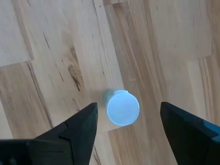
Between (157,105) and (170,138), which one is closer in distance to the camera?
(170,138)

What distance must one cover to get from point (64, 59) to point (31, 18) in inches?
2.11

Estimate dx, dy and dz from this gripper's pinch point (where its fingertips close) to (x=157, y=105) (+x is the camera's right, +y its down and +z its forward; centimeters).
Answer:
(4.3, 1.0, 7.5)

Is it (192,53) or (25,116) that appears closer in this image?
(25,116)

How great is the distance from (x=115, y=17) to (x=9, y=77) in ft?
0.435

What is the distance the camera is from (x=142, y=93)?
0.180 meters

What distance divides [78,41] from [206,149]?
0.151 meters

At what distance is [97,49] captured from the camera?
171 millimetres

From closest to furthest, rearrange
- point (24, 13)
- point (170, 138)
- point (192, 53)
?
1. point (170, 138)
2. point (24, 13)
3. point (192, 53)

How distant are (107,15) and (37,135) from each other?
6.11 inches

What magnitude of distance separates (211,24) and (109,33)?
5.37 inches

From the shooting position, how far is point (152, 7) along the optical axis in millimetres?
176

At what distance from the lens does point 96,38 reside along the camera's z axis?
0.557 ft

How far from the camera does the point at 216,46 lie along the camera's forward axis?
7.47 inches

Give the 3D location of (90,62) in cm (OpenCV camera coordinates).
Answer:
(-2.2, -2.3, 17.0)

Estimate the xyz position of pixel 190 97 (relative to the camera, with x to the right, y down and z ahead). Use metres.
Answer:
(0.106, 0.019, 0.188)

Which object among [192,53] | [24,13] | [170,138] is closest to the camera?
[170,138]

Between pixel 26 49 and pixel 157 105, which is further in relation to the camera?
pixel 157 105

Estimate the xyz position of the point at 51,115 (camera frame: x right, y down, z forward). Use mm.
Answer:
(-64, 37, 168)

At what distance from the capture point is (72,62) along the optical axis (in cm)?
16.8

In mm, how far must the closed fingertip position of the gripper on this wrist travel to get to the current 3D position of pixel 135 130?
84

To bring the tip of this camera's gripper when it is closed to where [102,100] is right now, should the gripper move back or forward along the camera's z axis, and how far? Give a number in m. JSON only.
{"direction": "forward", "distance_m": 0.065}

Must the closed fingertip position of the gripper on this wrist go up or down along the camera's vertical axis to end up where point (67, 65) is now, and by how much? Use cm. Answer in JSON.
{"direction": "up", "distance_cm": 3.8}

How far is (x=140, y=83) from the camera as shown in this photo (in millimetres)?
179

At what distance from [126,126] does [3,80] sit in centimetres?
14.5

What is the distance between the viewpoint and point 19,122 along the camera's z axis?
0.537 feet

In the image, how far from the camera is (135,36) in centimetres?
17.6
